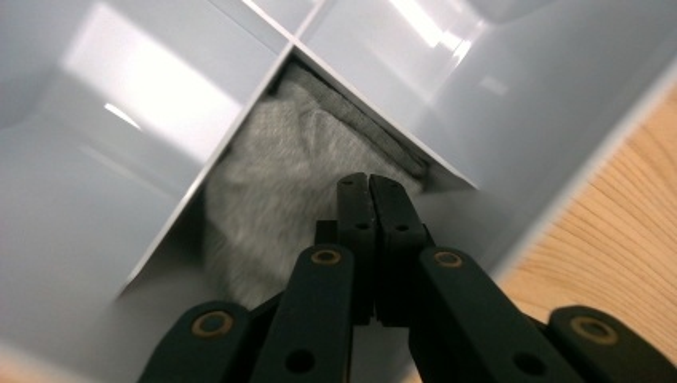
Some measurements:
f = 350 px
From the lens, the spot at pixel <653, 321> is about 8 in away.
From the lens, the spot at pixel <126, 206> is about 5 in away.
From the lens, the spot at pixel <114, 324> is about 3 in away.
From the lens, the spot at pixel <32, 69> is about 4 in away.
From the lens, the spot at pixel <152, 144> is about 5 in away.
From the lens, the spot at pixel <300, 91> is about 5 in away.
